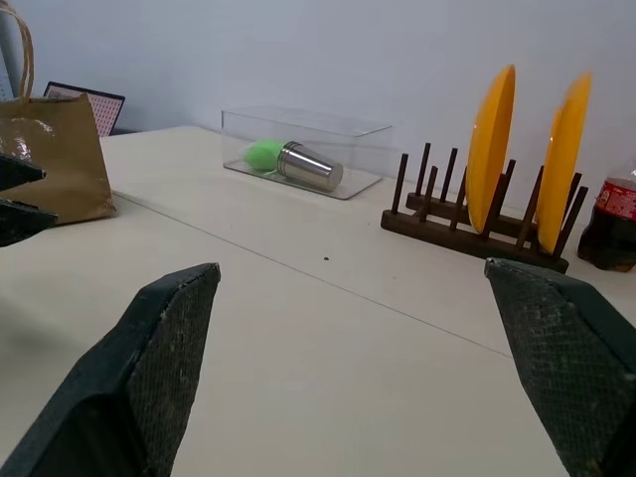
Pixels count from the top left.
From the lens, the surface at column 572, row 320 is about 7 cm away.
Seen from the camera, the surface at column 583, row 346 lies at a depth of 7 cm.
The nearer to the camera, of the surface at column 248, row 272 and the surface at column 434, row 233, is the surface at column 248, row 272.
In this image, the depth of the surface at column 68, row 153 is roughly 40 cm.
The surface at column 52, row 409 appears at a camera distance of 6 cm.
